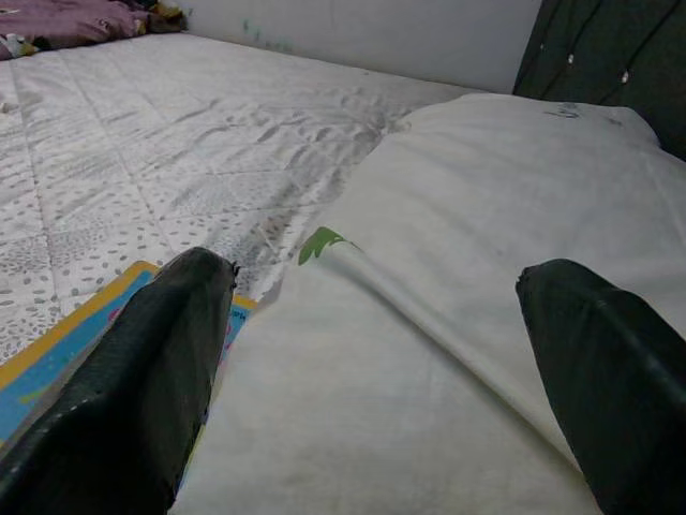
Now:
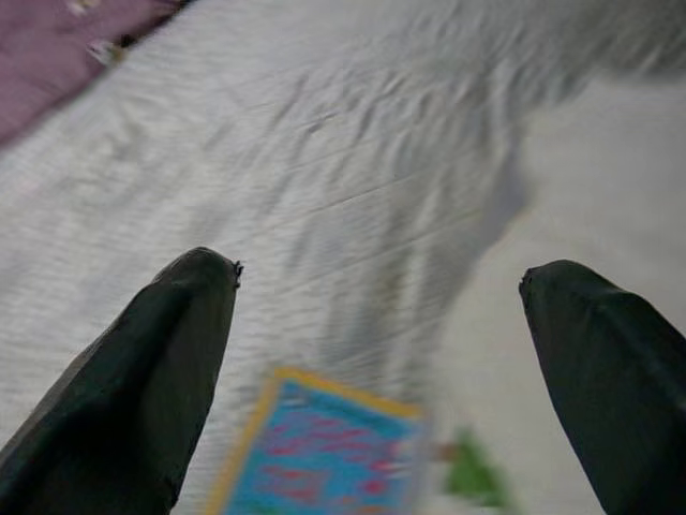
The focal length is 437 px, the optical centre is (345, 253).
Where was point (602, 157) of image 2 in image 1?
[454, 110]
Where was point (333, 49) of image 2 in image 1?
[248, 91]
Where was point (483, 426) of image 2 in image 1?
[344, 220]
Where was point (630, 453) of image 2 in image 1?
on the gripper
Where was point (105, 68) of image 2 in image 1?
[11, 55]
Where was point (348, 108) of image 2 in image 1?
[254, 124]
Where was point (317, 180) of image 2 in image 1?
[215, 158]
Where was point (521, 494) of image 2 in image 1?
[371, 240]
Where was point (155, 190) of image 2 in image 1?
[38, 136]
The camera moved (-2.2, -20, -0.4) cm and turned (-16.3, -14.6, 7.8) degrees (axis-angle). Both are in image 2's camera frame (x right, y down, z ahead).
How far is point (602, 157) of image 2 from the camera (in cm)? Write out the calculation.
Same point in image 1: (454, 110)
Lens distortion: small
Corrected for the turn = (454, 110) rotated by (16.3, 14.6, -7.8) degrees = (577, -101)
Disparity in y = -101 - 157 = -258 px
Pixels from centre = -101 - 253 = -354 px
Depth = (focal length · move down - pixels from centre · move ahead) / disparity = (437 · (-20) - (-354) · (-0.4)) / (-258) = (-8740 - 141.6) / (-258) = -8881.6 / (-258) = 34.4 cm
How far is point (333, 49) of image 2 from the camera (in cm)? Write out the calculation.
Same point in image 1: (248, 91)
Lens distortion: small
Corrected for the turn = (248, 91) rotated by (16.3, 14.6, -7.8) degrees = (322, -53)
Disparity in y = -53 - 49 = -102 px
Pixels from centre = -53 - 253 = -306 px
Depth = (focal length · move down - pixels from centre · move ahead) / disparity = (437 · (-20) - (-306) · (-0.4)) / (-102) = (-8740 - 122.4) / (-102) = -8862.4 / (-102) = 86.9 cm
